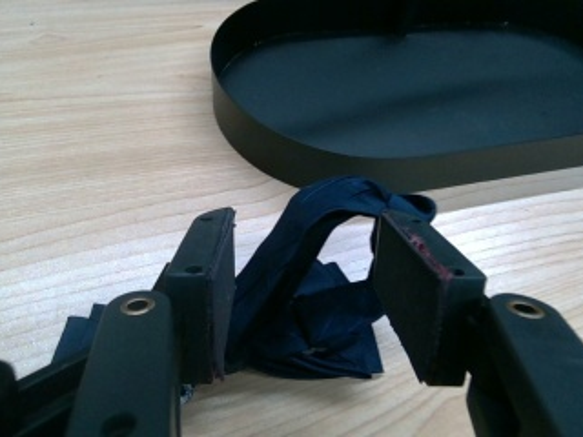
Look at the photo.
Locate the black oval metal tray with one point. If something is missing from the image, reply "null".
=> (x=429, y=164)
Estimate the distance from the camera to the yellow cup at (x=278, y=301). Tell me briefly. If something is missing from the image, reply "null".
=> null
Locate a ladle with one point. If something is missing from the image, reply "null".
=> null
